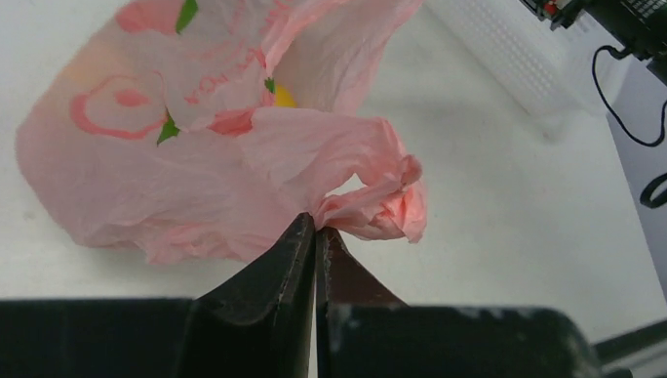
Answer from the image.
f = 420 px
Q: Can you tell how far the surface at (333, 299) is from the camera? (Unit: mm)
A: Its depth is about 78 millimetres.
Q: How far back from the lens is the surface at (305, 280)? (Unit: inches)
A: It's 4.3 inches away.
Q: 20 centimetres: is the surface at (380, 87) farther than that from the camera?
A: Yes.
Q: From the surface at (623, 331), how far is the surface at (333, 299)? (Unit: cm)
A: Best guess: 75.5 centimetres.
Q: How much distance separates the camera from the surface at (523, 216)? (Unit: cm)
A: I'd say 62.0 centimetres.
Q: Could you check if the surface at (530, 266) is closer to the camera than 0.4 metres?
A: No.
